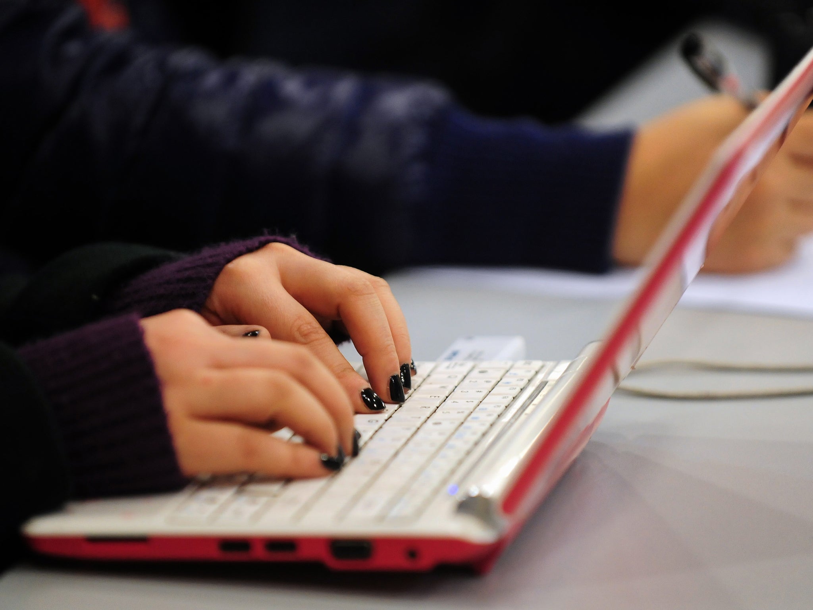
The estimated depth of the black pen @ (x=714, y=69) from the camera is 73.4 cm.
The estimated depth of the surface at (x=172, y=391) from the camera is 39.3 cm.
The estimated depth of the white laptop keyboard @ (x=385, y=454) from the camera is 40.4 cm.
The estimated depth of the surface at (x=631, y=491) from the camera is 41.6 cm.
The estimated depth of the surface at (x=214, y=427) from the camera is 38.9 cm.
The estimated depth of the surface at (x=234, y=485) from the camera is 39.4 cm.
